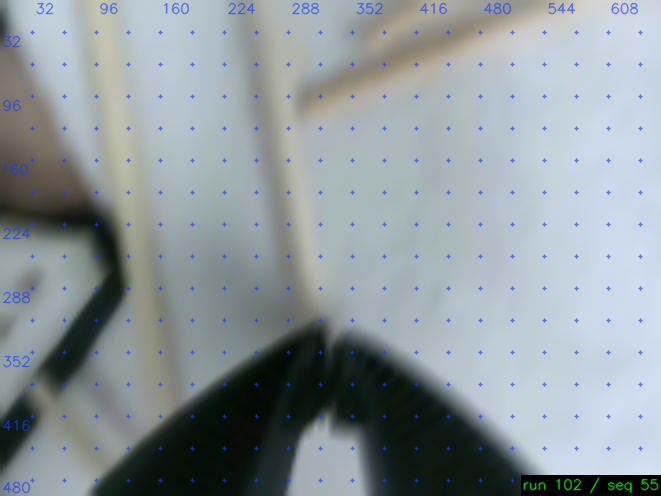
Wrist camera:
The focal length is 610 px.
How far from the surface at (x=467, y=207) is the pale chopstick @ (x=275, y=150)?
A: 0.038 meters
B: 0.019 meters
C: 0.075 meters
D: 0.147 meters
A: 0.038 meters
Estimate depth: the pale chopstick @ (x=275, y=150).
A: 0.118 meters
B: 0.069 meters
A: 0.118 meters
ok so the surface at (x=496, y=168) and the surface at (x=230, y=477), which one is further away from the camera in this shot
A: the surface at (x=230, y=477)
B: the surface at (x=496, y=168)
B: the surface at (x=496, y=168)
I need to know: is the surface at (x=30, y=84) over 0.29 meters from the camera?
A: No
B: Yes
A: No
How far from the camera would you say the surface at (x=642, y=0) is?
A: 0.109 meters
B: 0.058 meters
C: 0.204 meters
A: 0.109 meters
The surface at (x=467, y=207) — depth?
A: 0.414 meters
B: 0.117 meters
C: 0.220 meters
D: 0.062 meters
B: 0.117 meters
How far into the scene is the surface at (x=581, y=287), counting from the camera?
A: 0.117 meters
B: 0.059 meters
A: 0.117 meters
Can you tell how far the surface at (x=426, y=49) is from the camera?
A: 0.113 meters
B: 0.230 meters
A: 0.113 meters
